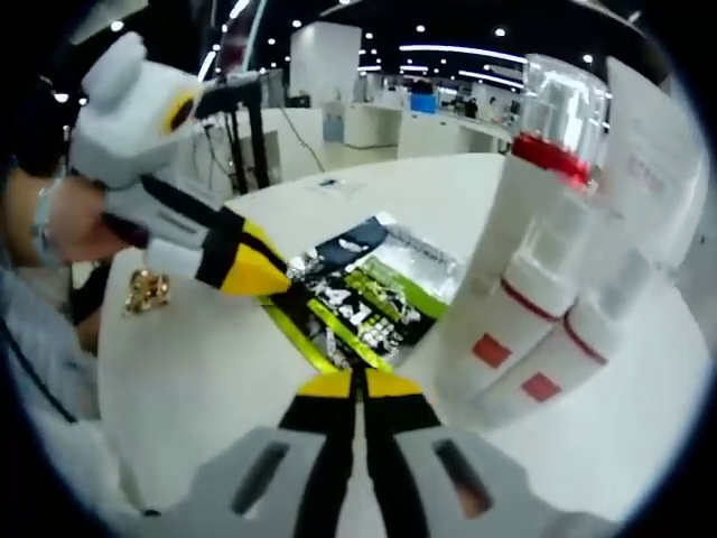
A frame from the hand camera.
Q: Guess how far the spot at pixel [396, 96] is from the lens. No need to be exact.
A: About 2.41 metres from the camera.
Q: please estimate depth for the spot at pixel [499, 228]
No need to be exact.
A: The spot at pixel [499, 228] sits about 0.09 metres away.
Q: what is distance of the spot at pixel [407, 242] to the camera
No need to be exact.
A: Its depth is about 0.23 metres.
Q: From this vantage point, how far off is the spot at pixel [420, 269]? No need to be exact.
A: I'd estimate 0.20 metres.
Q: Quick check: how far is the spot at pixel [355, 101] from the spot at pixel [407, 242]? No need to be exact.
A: Looks like 3.74 metres.
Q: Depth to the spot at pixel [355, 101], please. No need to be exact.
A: Maybe 2.98 metres.
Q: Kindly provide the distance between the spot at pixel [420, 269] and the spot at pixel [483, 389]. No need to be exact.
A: 0.12 metres or so.
